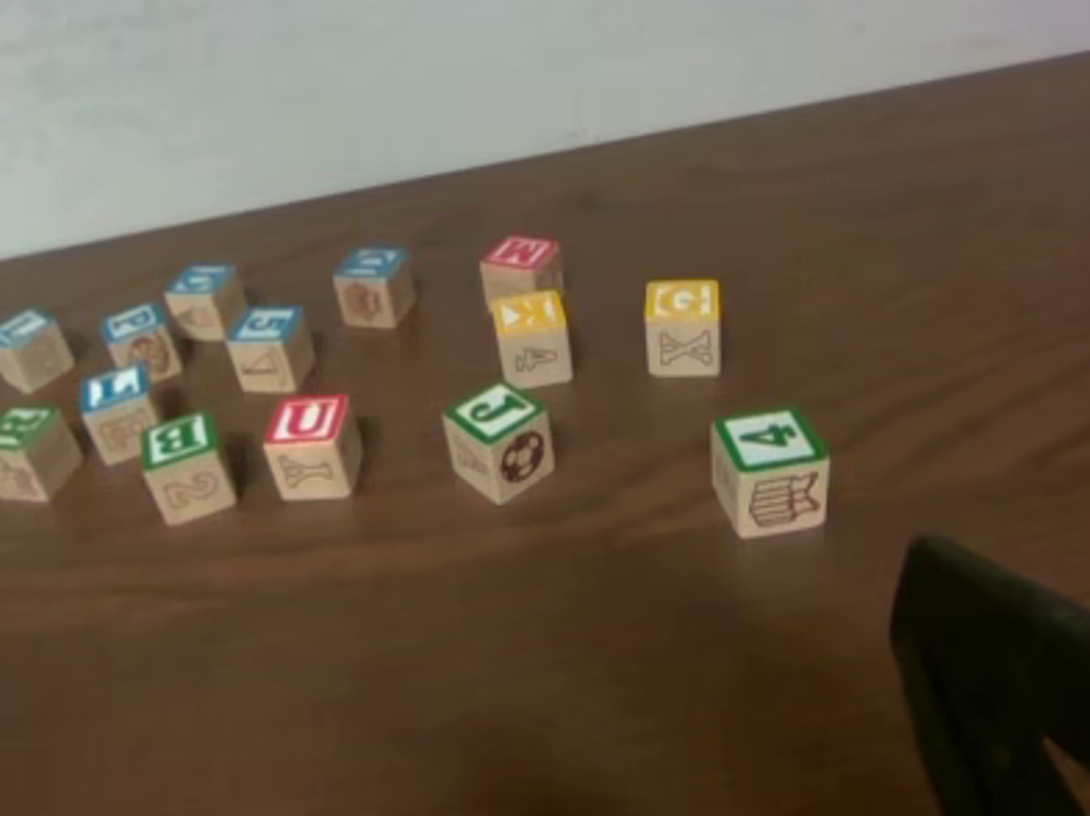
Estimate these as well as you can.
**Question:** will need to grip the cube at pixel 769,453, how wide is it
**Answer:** 38 mm

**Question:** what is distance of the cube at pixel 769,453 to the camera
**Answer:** 298 mm

